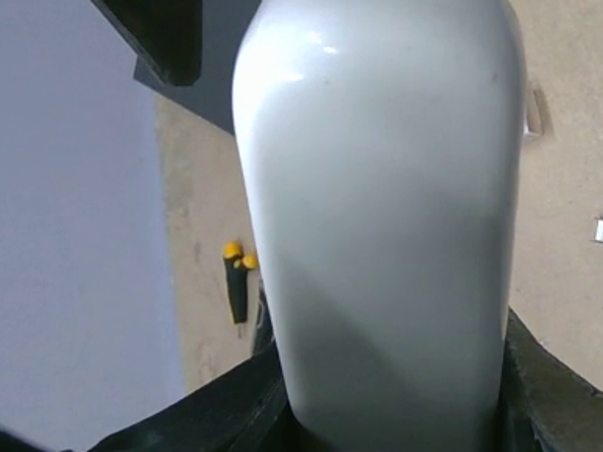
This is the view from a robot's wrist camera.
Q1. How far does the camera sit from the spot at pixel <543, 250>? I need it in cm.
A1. 37.0 centimeters

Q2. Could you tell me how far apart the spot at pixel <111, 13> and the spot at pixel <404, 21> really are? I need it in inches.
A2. 6.9 inches

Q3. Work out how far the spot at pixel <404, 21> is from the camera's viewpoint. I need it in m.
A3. 0.059 meters

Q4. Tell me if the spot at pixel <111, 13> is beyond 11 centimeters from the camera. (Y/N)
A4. Y

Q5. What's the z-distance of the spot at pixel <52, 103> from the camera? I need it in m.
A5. 0.853 meters

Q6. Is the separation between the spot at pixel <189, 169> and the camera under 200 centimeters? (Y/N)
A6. Y

